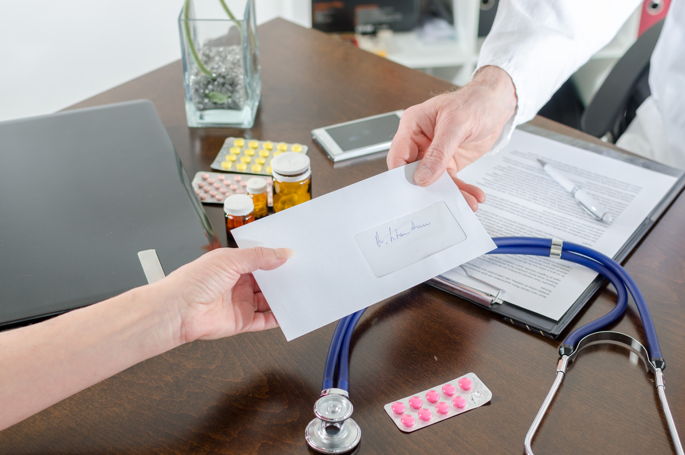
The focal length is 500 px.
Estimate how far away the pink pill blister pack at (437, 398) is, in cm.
50.2
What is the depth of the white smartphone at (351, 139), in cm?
91.7
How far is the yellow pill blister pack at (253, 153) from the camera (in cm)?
86.2
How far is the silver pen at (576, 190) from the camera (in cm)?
77.2
